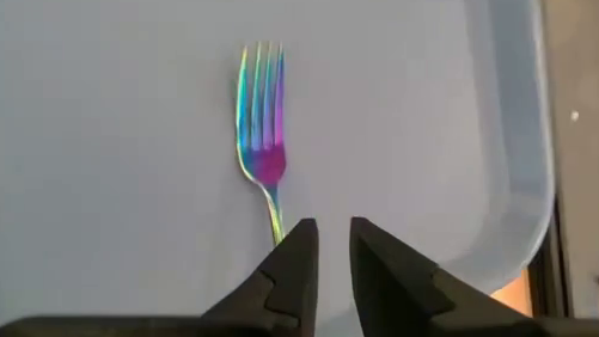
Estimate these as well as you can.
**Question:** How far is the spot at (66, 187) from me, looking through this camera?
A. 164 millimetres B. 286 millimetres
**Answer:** A.

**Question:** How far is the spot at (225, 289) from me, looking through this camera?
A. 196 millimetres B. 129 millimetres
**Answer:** A.

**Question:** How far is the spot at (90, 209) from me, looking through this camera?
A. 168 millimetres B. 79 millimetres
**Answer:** A.

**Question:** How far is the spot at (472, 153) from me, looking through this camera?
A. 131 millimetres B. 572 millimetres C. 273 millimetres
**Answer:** C.

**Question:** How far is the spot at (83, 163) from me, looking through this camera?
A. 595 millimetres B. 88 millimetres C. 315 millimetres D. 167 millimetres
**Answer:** D.

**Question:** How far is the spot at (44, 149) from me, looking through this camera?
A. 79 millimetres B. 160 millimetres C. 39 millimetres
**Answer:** B.

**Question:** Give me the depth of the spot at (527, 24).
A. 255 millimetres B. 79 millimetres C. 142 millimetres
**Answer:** A.

